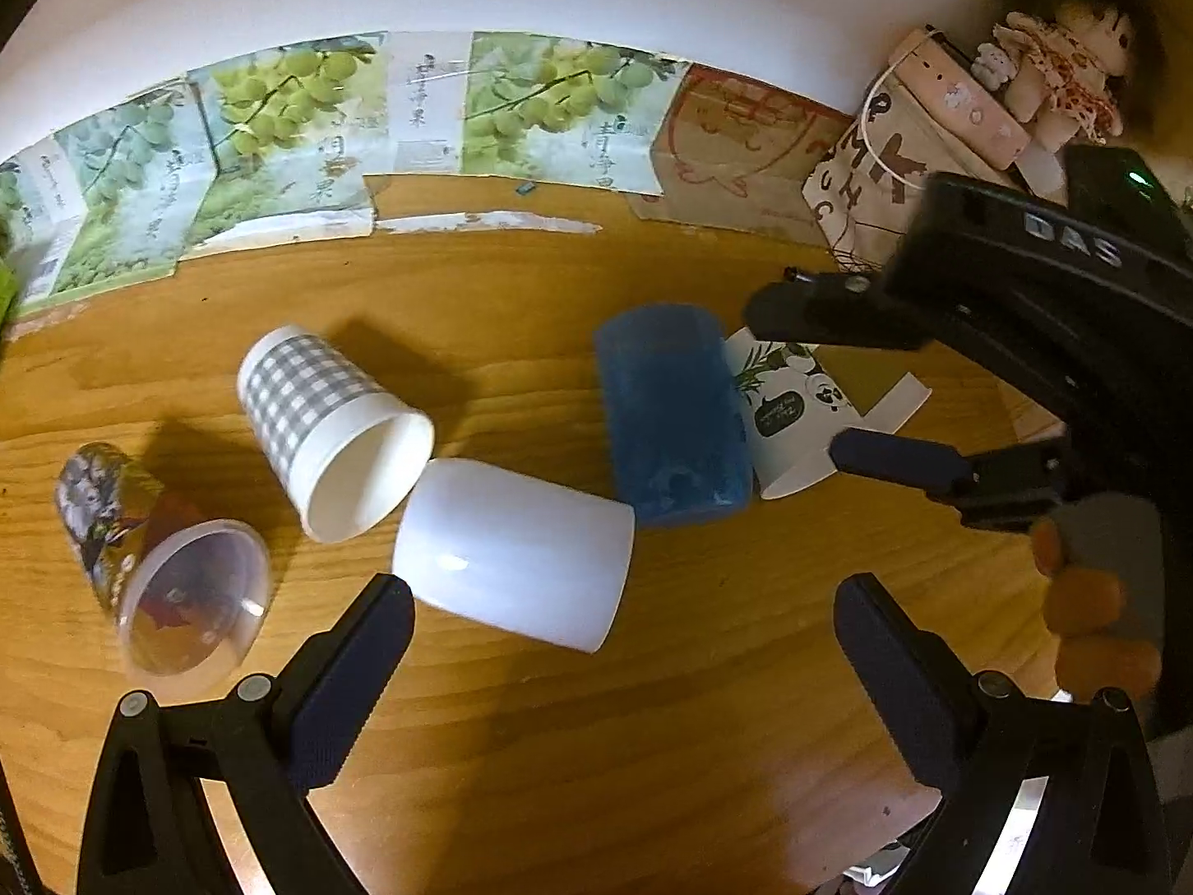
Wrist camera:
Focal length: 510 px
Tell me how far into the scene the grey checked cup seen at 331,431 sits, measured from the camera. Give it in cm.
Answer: ~16.4 centimetres.
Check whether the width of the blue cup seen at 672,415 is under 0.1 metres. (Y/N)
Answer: Y.
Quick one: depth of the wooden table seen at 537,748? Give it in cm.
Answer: ~19.8 centimetres.
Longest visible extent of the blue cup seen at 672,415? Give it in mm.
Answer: ~108 millimetres.
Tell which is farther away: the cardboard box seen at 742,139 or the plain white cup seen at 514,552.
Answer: The cardboard box.
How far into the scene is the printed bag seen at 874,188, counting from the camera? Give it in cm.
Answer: ~33.2 centimetres.
